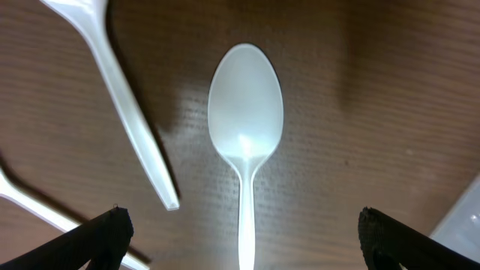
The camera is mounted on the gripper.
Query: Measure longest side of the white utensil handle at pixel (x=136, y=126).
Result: 103 millimeters.
